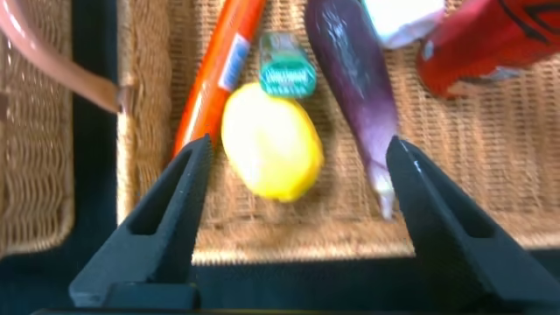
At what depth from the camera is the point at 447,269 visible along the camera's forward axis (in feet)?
0.269

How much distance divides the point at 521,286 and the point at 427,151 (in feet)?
0.588

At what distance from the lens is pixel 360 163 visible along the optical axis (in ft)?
0.754

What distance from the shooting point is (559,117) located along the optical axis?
0.757ft

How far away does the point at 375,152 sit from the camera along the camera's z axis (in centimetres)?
19.1

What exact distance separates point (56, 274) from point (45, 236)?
42 millimetres

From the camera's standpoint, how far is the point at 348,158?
230 mm

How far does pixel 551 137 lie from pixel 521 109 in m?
0.034

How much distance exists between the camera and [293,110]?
0.586 feet

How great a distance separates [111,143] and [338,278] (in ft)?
0.697

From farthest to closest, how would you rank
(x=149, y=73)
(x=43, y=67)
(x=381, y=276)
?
1. (x=381, y=276)
2. (x=149, y=73)
3. (x=43, y=67)

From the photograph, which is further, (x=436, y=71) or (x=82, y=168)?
(x=82, y=168)

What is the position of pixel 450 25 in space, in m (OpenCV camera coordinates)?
(0.112, -0.088, 0.183)

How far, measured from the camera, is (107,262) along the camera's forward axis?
7.1 centimetres

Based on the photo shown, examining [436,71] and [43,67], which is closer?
[43,67]

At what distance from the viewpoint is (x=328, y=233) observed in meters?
0.193

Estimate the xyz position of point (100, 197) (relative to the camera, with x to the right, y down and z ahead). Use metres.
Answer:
(-0.143, 0.030, 0.227)

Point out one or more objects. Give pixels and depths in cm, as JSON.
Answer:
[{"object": "lemon", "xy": [272, 150], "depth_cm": 17.3}]
